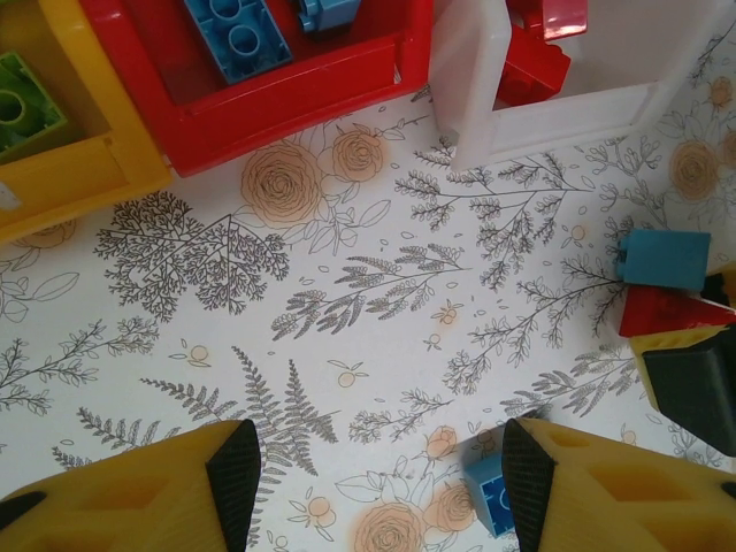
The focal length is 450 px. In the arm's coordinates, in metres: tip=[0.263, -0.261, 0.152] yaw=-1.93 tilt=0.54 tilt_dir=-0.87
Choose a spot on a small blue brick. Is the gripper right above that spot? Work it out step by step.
Small blue brick: at (489, 497)
Spot straight below the gripper: (303, 350)
Error right in the picture: about 0.092 m
Error up in the picture: about -0.079 m
Picture right, in the arm's axes = (cos(yaw), sin(yaw)) = (cos(-1.93), sin(-1.93)) = (-0.352, -0.936)
Picture up, in the arm's axes = (-sin(yaw), cos(yaw)) = (0.936, -0.352)
Move = error right * picture right + error up * picture up = 0.092 * (-0.352, -0.936) + (-0.079) * (0.936, -0.352) = (-0.106, -0.058) m
New position = tip + move = (0.263, -0.261) + (-0.106, -0.058) = (0.157, -0.319) m
Distance to move = sqrt((-0.106)^2 + (-0.058)^2) = 0.121 m
Lined up (within 0.02 m)? 0.121 >= 0.02, so no
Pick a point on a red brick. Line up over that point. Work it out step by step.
Red brick: at (673, 311)
Spot straight below the gripper: (303, 350)
Error right in the picture: about 0.213 m
Error up in the picture: about 0.013 m
Picture right, in the arm's axes = (cos(yaw), sin(yaw)) = (cos(-1.93), sin(-1.93)) = (-0.352, -0.936)
Picture up, in the arm's axes = (-sin(yaw), cos(yaw)) = (0.936, -0.352)
Move = error right * picture right + error up * picture up = 0.213 * (-0.352, -0.936) + 0.013 * (0.936, -0.352) = (-0.063, -0.204) m
New position = tip + move = (0.263, -0.261) + (-0.063, -0.204) = (0.200, -0.465) m
Distance to move = sqrt((-0.063)^2 + (-0.204)^2) = 0.214 m
Lined up already (within 0.02 m)? 0.214 >= 0.02, so no
